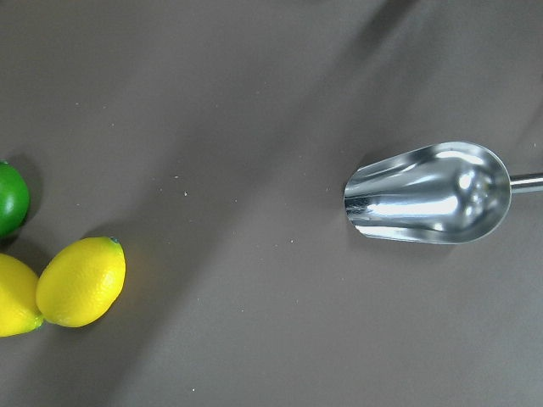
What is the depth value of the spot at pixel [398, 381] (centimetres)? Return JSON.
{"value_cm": 40.3}

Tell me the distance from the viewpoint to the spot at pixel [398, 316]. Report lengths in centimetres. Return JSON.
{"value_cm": 40.4}

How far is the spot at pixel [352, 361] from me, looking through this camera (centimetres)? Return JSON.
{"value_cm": 40.2}

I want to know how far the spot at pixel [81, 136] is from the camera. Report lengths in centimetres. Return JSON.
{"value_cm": 39.1}

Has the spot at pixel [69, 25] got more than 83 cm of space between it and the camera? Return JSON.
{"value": false}

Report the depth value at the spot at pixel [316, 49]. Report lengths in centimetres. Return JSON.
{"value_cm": 40.0}

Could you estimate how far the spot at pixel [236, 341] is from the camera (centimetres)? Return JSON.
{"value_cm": 39.7}

